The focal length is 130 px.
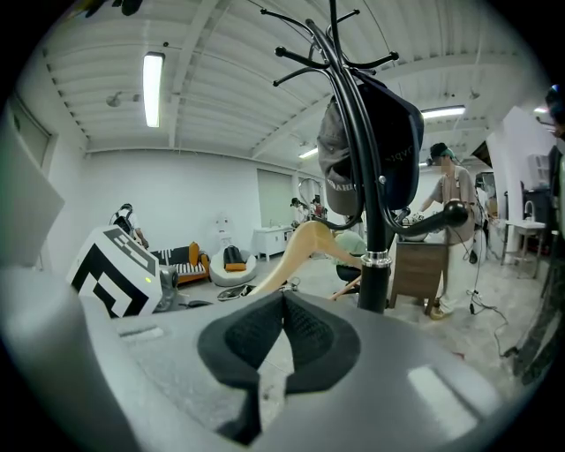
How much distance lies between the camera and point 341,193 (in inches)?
11.33

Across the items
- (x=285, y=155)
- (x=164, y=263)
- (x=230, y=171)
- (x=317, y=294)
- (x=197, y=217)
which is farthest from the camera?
(x=285, y=155)

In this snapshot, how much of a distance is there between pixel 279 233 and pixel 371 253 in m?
3.353

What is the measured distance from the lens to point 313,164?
427.9 cm

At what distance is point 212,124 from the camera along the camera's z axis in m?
2.008

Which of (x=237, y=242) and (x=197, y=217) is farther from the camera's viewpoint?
(x=237, y=242)

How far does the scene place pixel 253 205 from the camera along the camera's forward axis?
11.485 ft

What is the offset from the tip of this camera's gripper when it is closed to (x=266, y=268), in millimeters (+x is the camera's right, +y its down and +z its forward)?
(-367, 888, 2711)

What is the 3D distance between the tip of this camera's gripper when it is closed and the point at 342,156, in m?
0.273

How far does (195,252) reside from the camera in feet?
7.040

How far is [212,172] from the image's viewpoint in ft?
9.272

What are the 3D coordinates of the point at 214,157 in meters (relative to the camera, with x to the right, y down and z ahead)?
(-1.687, -1.661, 2.838)

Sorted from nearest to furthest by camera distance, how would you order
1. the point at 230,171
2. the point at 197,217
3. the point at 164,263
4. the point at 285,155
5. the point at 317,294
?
the point at 317,294, the point at 164,263, the point at 197,217, the point at 230,171, the point at 285,155

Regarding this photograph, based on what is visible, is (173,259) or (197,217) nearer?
(173,259)

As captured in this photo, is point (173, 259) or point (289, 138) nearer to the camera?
point (173, 259)

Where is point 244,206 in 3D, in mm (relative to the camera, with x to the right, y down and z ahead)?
(-986, -502, 3340)

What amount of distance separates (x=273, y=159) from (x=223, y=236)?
2.627m

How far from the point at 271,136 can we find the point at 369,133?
308.6cm

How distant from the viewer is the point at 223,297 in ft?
5.303

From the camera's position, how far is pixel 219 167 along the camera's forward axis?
292.6cm

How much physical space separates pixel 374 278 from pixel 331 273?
2.381m

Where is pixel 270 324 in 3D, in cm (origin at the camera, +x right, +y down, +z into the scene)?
(-0.9, 7.3, 8.6)

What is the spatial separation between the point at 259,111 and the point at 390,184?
2.703 metres

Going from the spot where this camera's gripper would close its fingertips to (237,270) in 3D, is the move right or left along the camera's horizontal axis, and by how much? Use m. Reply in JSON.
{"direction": "left", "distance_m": 0.847}

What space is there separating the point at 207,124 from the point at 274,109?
130.6 centimetres

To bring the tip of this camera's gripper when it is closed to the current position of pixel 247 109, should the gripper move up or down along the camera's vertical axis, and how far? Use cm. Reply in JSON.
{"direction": "up", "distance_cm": 207.1}

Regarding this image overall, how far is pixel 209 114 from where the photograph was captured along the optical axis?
175.5cm
